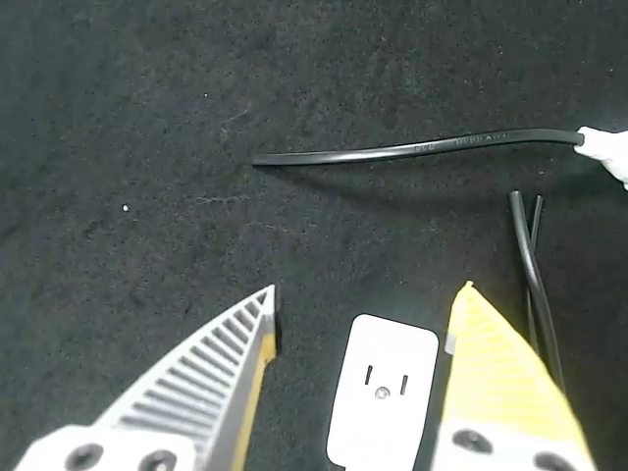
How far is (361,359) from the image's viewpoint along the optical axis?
14.7cm

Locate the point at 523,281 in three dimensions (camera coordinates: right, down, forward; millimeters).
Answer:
(84, 20, 172)

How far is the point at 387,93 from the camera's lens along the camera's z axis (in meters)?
0.19

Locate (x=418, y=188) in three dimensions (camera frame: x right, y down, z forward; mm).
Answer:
(46, -17, 180)

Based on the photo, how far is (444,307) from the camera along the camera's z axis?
170 mm

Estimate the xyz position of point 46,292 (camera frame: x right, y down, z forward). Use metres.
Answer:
(-0.099, 0.024, 0.172)

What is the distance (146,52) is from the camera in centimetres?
19.2

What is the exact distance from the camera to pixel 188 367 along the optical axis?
0.09 metres

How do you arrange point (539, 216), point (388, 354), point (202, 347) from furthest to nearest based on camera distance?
1. point (539, 216)
2. point (388, 354)
3. point (202, 347)

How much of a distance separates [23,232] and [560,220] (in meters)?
0.21

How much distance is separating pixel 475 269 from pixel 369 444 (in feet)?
0.25

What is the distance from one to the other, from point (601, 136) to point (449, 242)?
66mm

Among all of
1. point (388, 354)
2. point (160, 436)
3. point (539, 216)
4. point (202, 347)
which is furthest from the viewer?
point (539, 216)

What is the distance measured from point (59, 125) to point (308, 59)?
10.7cm

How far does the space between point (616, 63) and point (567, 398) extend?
14.2cm

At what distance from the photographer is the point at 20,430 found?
0.16 meters

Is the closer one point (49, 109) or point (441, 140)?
point (441, 140)

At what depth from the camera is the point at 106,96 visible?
18.8 centimetres

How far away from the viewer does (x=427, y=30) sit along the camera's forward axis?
0.636 ft

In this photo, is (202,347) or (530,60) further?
(530,60)

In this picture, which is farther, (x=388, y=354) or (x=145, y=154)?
(x=145, y=154)

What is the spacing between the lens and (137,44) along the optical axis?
0.632 feet

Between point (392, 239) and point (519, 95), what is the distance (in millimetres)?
83
